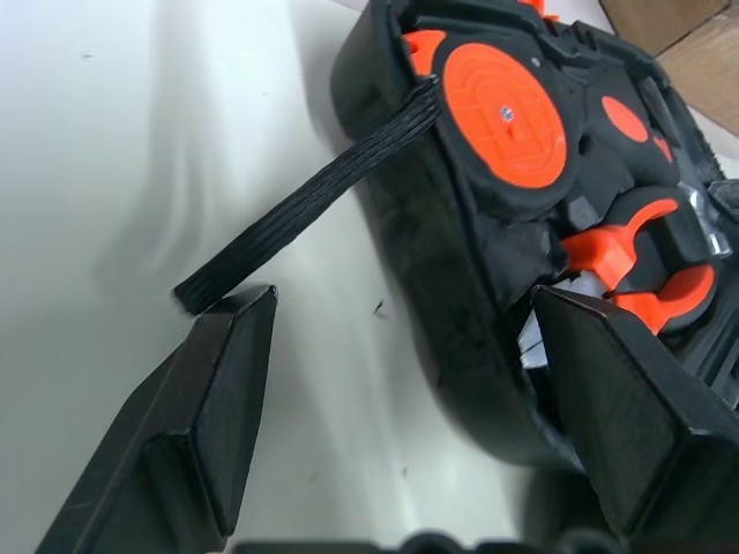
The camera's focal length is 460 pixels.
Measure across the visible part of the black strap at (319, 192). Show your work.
Physical size ≈ 7.2 cm
Edges: (183, 306), (437, 95)
Size in the image = sqrt((437 - 183)^2 + (306 - 95)^2) = 330 px
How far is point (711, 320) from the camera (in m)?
0.15
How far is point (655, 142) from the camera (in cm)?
17.6
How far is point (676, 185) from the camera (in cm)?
17.0
